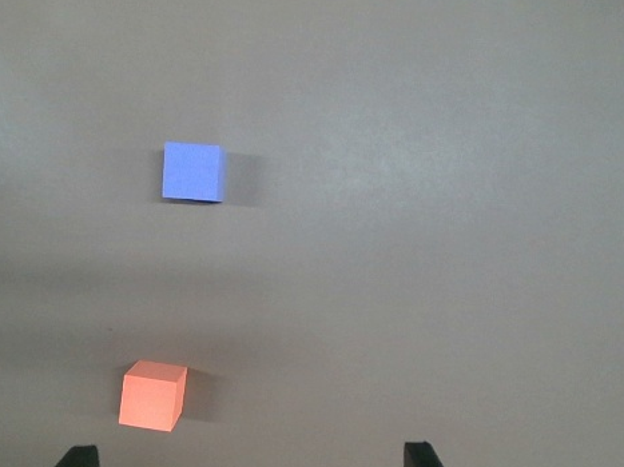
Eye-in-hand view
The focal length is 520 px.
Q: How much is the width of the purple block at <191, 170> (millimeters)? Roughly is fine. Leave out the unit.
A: 65
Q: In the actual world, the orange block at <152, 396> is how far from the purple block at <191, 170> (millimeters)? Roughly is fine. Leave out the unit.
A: 262
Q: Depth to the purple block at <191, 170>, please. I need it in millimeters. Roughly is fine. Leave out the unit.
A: 562
